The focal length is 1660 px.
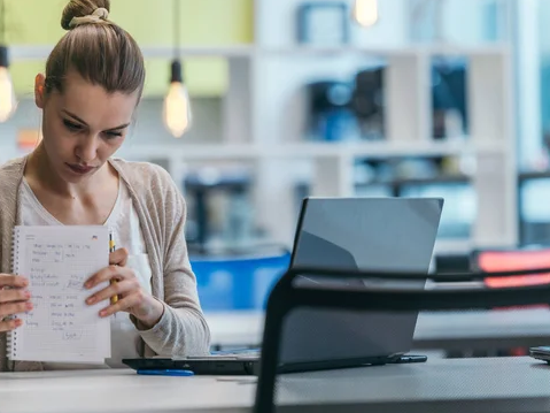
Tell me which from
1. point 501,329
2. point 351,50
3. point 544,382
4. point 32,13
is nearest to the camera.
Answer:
point 544,382

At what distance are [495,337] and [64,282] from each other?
72 cm

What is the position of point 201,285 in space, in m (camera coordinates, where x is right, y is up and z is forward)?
(-0.24, -0.26, 5.51)

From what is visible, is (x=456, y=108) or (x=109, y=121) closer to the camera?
(x=109, y=121)

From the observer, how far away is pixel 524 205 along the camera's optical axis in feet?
29.0

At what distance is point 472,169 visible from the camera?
9.65 metres

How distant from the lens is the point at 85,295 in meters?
2.72

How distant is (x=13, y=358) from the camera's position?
9.20 feet

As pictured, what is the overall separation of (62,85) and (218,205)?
626 centimetres

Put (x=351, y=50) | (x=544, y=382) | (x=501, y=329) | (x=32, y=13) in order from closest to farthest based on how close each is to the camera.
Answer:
1. (x=544, y=382)
2. (x=501, y=329)
3. (x=351, y=50)
4. (x=32, y=13)

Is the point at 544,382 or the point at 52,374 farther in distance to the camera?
the point at 52,374

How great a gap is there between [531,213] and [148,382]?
20.8ft

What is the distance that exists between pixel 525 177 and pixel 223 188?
5.79ft

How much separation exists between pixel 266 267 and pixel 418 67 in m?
3.20

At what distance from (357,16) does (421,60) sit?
250 centimetres

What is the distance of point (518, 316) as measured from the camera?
2.30m

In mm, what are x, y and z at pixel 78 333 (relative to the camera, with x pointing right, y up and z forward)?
(-325, -209, 2750)

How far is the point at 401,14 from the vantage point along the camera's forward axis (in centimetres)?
1112

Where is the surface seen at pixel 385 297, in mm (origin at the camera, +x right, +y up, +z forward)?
(132, -109, 1981)

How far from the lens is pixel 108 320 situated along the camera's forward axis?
9.02 feet

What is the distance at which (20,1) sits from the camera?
31.7 ft

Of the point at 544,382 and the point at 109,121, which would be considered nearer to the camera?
the point at 544,382

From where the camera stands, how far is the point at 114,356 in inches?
126
